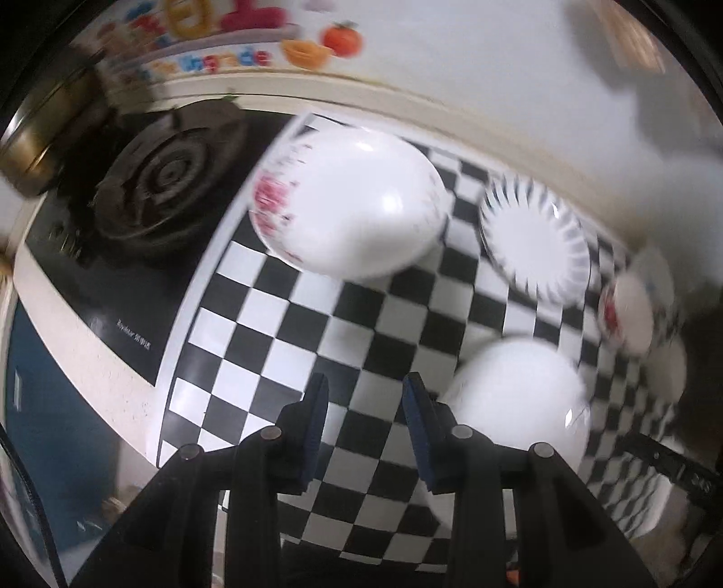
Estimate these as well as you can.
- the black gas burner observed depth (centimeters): 26.1
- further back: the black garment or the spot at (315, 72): Black garment not visible
